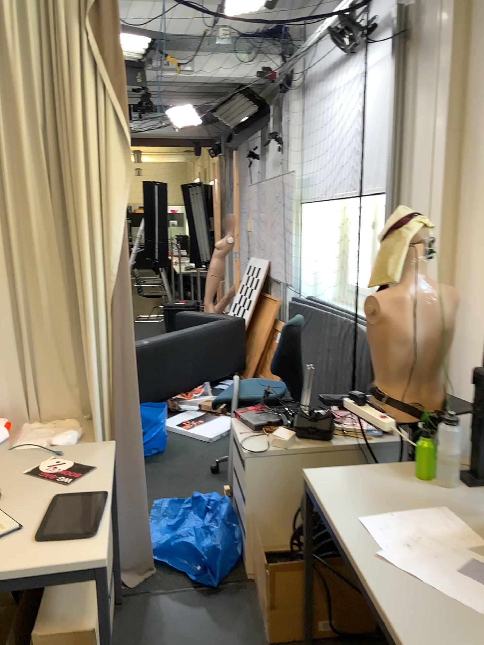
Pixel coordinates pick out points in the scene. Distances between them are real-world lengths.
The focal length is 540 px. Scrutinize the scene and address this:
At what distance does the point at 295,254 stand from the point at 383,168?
162 cm

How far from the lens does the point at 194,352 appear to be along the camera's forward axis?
15.9 ft

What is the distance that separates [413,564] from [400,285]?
3.32ft

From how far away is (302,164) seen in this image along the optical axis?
4.51 meters

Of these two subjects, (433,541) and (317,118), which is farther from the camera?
(317,118)

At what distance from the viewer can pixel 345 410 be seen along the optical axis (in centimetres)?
245

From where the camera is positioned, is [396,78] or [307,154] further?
[307,154]

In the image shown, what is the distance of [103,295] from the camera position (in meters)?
2.24

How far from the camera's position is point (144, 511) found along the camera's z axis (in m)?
2.46

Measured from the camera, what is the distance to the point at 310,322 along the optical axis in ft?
13.9

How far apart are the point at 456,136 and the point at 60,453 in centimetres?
211

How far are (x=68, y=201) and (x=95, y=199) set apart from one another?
184 millimetres

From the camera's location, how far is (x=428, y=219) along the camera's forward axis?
2646 millimetres

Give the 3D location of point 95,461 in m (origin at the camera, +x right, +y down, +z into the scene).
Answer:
(-0.53, 0.53, 1.95)

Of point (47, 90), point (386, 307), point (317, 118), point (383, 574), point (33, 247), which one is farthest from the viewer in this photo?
point (317, 118)

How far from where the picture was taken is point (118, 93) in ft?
7.32

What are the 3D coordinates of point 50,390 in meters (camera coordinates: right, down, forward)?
(-0.89, 0.35, 2.50)

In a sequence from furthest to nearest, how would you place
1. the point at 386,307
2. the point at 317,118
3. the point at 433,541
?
the point at 317,118 → the point at 386,307 → the point at 433,541

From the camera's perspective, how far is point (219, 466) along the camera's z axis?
11.5 ft

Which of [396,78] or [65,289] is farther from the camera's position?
[396,78]

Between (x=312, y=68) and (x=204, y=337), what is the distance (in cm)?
243

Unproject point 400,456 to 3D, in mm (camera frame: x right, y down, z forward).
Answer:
(647, 570, 2172)

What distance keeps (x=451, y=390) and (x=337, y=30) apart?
2000mm
